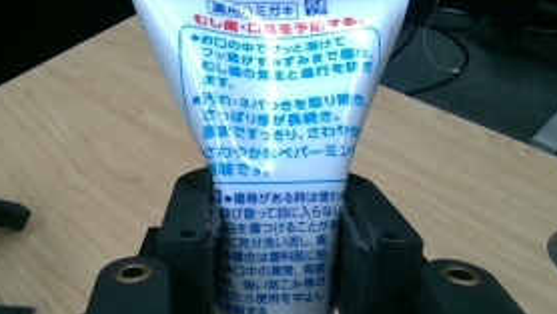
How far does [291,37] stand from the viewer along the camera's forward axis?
8.8cm

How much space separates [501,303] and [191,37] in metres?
0.071

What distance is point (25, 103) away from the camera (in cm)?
44.6

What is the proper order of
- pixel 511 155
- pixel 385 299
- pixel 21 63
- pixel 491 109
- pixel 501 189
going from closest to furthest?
1. pixel 385 299
2. pixel 501 189
3. pixel 511 155
4. pixel 21 63
5. pixel 491 109

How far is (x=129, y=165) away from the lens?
376 mm

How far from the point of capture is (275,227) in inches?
3.47

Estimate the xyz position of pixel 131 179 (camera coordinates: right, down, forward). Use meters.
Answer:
(-0.127, 0.019, 0.363)

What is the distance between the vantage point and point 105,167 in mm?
374

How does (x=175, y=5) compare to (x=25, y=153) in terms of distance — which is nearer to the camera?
(x=175, y=5)

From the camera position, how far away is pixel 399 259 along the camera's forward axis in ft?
0.248

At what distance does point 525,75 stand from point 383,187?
139.6 cm

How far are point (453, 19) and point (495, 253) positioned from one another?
1.667 m

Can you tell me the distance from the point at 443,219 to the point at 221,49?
0.933ft

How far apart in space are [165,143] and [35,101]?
17.1 centimetres

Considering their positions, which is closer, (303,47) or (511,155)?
(303,47)

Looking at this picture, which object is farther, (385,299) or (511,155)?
(511,155)

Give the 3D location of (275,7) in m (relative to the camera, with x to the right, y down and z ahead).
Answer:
(-0.001, -0.029, 0.089)

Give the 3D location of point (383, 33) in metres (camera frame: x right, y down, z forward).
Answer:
(0.021, -0.024, 0.091)

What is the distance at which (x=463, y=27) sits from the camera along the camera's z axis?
1.739 meters

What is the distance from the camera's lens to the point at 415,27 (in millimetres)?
1744

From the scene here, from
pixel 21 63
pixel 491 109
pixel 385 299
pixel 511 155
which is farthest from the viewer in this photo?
pixel 491 109

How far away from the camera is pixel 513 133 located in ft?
4.353

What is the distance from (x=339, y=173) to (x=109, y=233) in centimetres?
28.1
